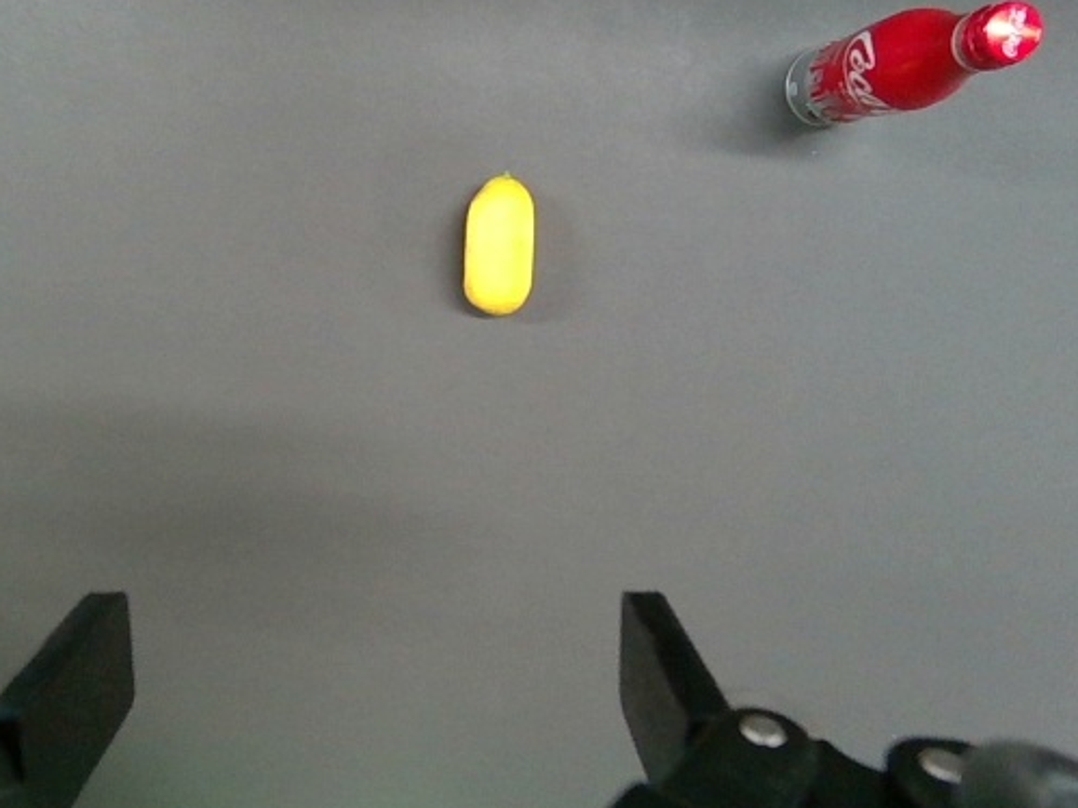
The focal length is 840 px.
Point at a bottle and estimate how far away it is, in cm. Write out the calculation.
Location: (919, 52)
Edges: (896, 14), (931, 102)
Span in pixels = √((931 − 896)² + (102 − 14)²) = 95 px
True span ≈ 4.9 cm
Depth = focal length × true span / span in pixels = 840 × 4.9 / 95 = 43.3 cm
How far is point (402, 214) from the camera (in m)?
0.55
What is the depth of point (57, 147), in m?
0.55
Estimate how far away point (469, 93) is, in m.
0.54
